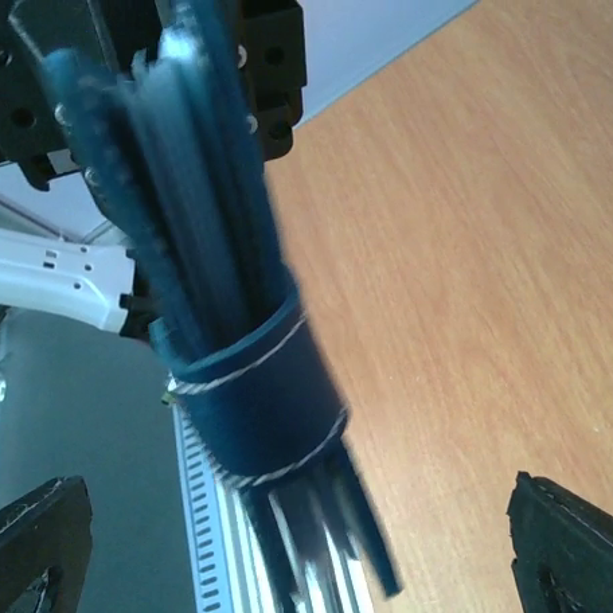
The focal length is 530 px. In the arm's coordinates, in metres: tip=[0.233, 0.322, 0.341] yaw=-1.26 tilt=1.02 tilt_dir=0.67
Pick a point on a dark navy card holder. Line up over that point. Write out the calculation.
Dark navy card holder: at (207, 269)
Going straight down, the gripper lands at: (299, 506)
Error right in the picture ≈ 0.009 m, ignoring height (the point only appears left of the landing spot because of the viewpoint)
Error up in the picture ≈ 0.024 m
Picture right, in the arm's axes = (cos(yaw), sin(yaw)) = (cos(-1.26), sin(-1.26)) = (0.306, -0.952)
Picture up, in the arm's axes = (-sin(yaw), cos(yaw)) = (0.952, 0.306)
Move = error right · picture right + error up · picture up = 0.009 · (0.306, -0.952) + 0.024 · (0.952, 0.306) = (0.026, -0.001) m
Target = tip + move = (0.233, 0.322) + (0.026, -0.001) = (0.259, 0.321) m
Length of the move = √(0.026² + (-0.001)²) = 0.026 m
Lined up already (within 0.02 m)? 0.026 ≥ 0.02, so no
